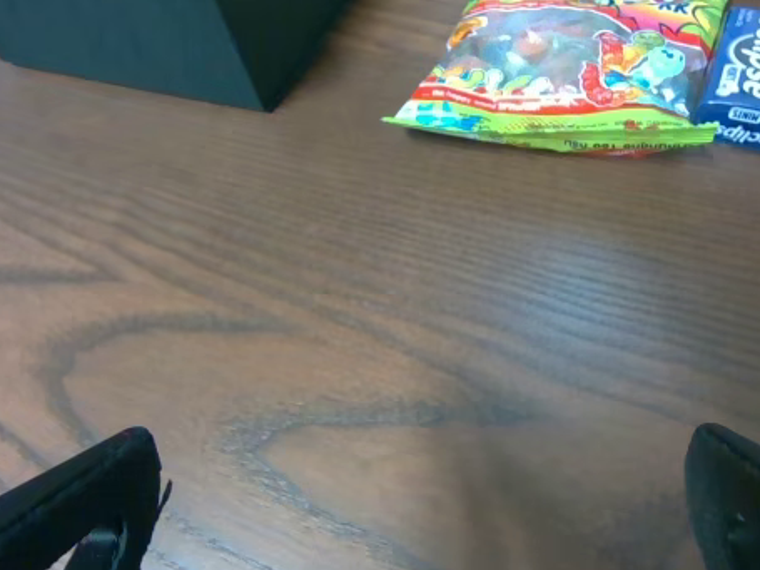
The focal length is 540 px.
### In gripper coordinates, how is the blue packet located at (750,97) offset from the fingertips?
right by 0.142 metres, then up by 0.044 metres, then forward by 0.168 metres

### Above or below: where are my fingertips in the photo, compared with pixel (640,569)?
above

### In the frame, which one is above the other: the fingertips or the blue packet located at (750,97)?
the blue packet located at (750,97)

